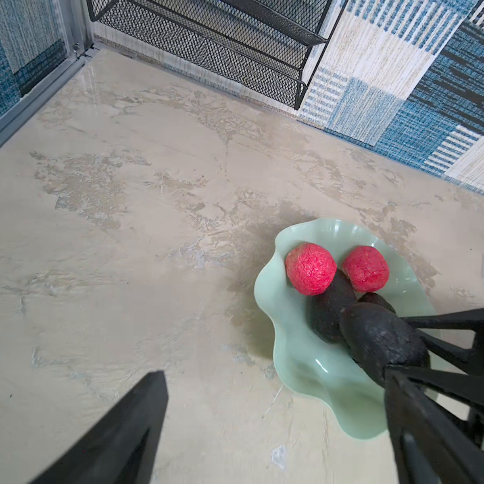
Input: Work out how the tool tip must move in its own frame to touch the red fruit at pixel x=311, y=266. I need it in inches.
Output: right: 1.7, down: 3.0 and forward: 7.6
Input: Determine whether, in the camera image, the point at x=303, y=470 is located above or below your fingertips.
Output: below
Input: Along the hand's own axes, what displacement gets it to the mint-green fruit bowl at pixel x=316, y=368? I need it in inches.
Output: right: 2.0, down: 7.0 and forward: 5.8
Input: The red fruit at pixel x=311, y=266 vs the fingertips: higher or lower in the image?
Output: higher
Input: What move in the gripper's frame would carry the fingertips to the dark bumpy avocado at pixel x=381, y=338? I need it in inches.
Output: right: 3.8, down: 3.8 and forward: 4.4
